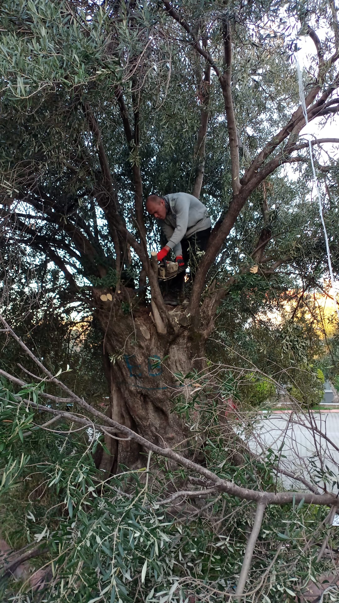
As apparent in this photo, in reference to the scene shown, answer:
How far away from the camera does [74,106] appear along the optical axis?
2.79m

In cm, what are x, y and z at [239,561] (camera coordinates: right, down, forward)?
(40, 149, 232)

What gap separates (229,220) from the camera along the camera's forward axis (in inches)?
139

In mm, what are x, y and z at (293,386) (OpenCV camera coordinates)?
(1332, 916, 4352)

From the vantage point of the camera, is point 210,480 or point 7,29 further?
point 7,29

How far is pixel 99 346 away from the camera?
4.69 m

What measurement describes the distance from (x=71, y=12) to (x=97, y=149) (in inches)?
37.3

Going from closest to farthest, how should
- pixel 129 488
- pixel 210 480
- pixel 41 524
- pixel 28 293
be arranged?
1. pixel 210 480
2. pixel 41 524
3. pixel 129 488
4. pixel 28 293

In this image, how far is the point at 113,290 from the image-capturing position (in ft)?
12.6

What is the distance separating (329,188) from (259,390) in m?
2.46

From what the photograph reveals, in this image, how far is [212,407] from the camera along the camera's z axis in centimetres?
252

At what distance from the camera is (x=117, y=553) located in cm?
170

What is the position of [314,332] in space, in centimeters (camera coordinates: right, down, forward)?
(167, 36, 464)

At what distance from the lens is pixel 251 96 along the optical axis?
4.28 m

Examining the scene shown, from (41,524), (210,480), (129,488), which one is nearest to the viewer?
(210,480)

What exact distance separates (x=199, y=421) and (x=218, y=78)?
2632 mm

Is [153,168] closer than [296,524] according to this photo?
No

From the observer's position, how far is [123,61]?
102 inches

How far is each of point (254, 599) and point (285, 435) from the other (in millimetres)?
796

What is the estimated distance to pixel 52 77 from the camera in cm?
223

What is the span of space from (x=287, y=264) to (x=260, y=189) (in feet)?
3.11

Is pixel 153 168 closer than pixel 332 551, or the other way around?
pixel 332 551

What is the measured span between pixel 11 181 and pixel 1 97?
532mm
